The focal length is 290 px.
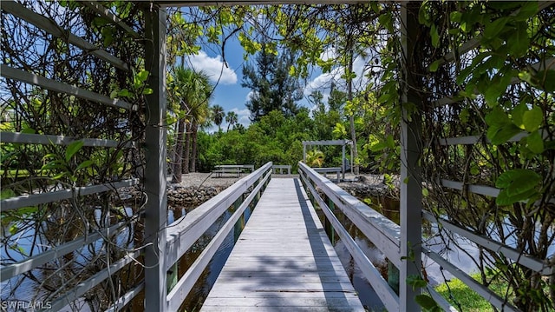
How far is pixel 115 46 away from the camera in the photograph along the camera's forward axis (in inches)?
48.8

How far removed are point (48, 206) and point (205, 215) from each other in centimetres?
104

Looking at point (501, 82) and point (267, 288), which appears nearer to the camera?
point (501, 82)

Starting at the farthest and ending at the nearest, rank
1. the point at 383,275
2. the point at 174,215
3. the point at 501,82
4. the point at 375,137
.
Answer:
the point at 174,215
the point at 383,275
the point at 375,137
the point at 501,82

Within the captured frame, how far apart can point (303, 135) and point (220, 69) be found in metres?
19.3

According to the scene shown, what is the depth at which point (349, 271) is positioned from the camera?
189 inches

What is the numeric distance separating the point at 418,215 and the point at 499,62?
2.48 feet

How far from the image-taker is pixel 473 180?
1040mm

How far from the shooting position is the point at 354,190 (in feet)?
36.2

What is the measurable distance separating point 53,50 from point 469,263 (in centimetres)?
504

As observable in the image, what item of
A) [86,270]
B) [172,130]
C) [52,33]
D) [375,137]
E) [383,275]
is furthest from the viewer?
[383,275]

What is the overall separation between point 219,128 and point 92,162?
23.8m

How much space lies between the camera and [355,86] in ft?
6.69

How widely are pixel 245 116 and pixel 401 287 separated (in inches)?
1030

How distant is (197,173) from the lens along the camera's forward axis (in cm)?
1973

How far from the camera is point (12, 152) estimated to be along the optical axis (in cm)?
90

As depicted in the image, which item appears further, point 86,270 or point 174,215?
point 174,215

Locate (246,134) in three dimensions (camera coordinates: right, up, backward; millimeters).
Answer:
(-2176, 1532, -20844)

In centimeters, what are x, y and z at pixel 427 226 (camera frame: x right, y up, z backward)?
(71, -33, -140)

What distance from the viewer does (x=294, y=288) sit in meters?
2.18

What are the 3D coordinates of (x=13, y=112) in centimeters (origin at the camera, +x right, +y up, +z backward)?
(-86, 14, -96)

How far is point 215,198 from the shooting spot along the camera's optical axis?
245 cm

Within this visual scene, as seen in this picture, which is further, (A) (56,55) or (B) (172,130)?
(B) (172,130)
